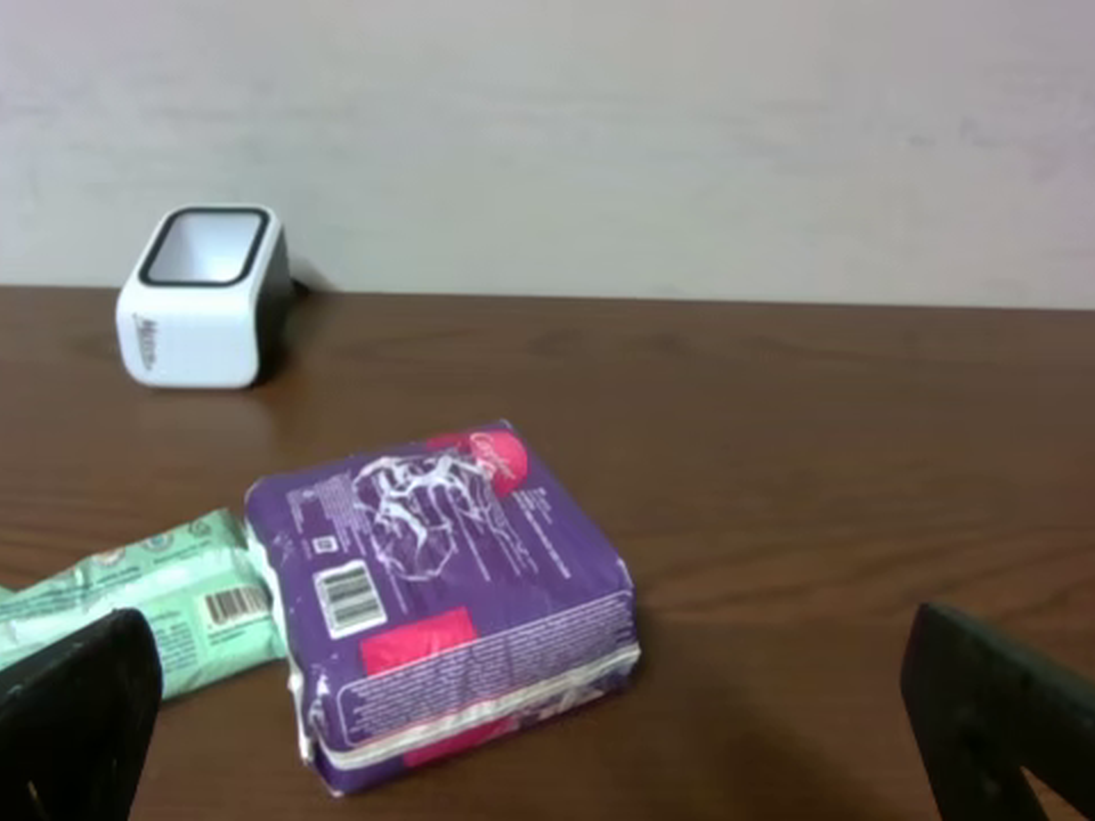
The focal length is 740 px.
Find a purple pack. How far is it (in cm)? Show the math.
Location: (452, 594)
Edge pixels: (288, 639), (618, 559)
Apparent size = sqrt((618 - 288)^2 + (639 - 559)^2) = 340 px
Actual size: about 11.3 cm
Depth = focal length * actual size / apparent size = 740 * 11.3 / 340 = 24.6 cm
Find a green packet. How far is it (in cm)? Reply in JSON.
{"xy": [185, 573], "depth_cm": 28.5}
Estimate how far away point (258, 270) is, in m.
0.462
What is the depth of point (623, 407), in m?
0.459
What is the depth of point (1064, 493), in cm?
38.5
